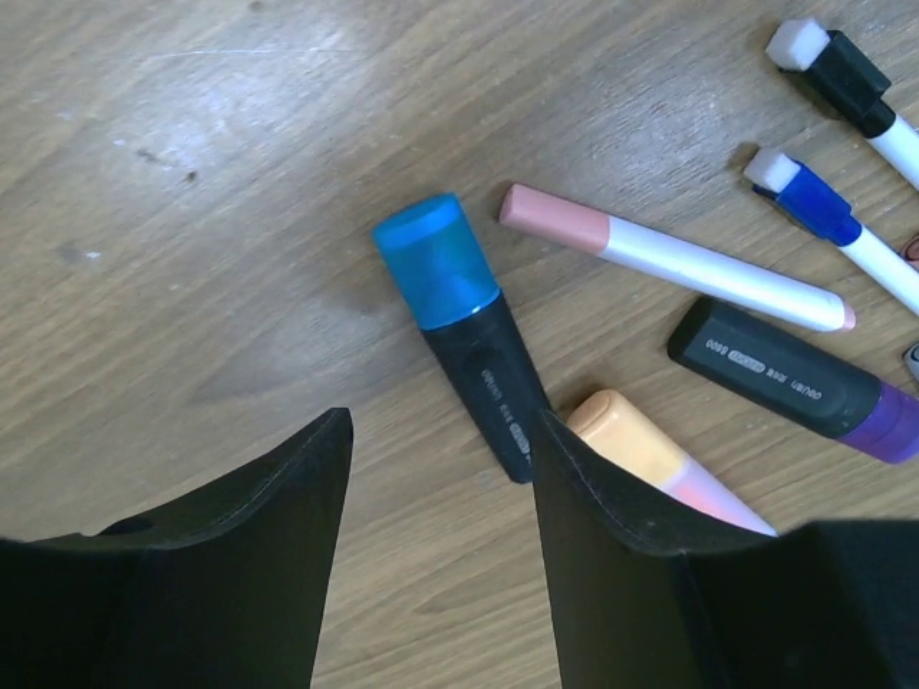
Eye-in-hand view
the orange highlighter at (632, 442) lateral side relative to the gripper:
right
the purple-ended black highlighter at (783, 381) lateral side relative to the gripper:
right
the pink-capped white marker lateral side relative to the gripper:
right
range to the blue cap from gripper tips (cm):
4.3
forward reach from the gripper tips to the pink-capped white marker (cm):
4.8
